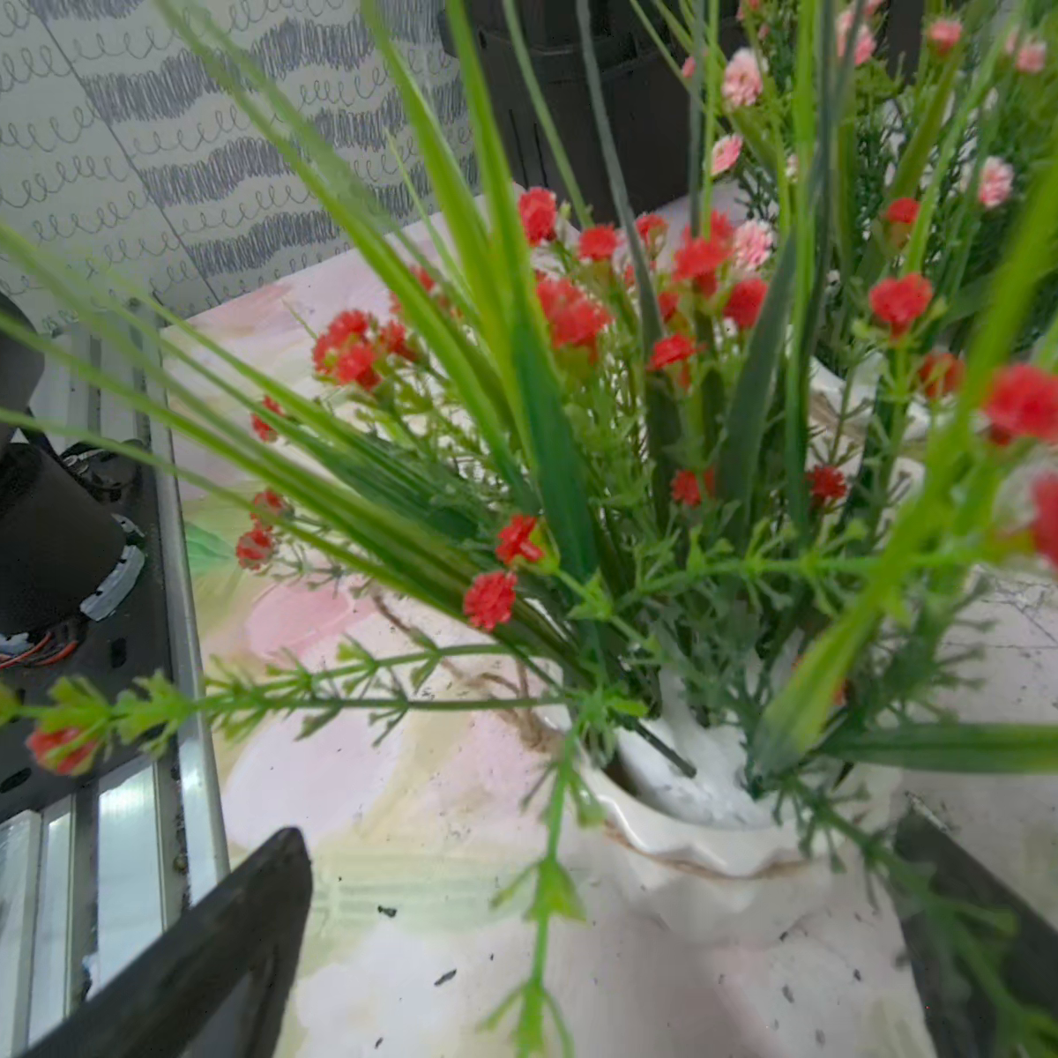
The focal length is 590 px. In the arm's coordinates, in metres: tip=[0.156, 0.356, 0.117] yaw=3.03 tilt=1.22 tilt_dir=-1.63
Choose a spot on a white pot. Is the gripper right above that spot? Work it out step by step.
White pot: pixel (706, 824)
Spot straight below the gripper: (637, 970)
Offset right in the picture ≈ 0.020 m
Offset up in the picture ≈ 0.012 m
Picture right, in the arm's axes = (cos(yaw), sin(yaw)) = (cos(3.03), sin(3.03)) = (-0.994, 0.111)
Picture up, in the arm's axes = (-sin(yaw), cos(yaw)) = (-0.111, -0.994)
Move = offset right × picture right + offset up × picture up = 0.020 × (-0.994, 0.111) + 0.012 × (-0.111, -0.994) = (-0.021, -0.010) m
New position = tip + move = (0.156, 0.356) + (-0.021, -0.010) = (0.135, 0.346) m
Length of the move = √((-0.021)² + (-0.010)²) = 0.023 m
Lined up (within 0.02 m)? 0.023 ≥ 0.02, so no
